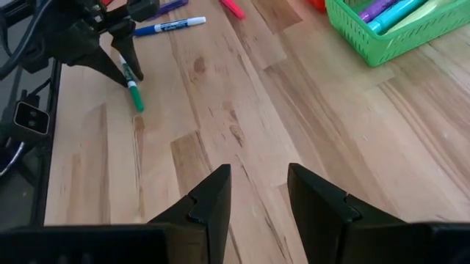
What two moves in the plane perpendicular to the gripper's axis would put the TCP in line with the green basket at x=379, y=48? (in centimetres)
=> right by 11.9 cm and up by 5.2 cm
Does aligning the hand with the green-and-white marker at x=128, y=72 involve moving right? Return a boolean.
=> false
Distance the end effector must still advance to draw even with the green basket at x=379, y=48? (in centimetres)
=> ~13.6 cm
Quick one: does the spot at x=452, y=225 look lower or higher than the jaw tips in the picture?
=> lower
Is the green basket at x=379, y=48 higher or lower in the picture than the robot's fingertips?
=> higher
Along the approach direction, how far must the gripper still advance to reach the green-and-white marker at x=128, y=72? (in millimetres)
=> ~273 mm
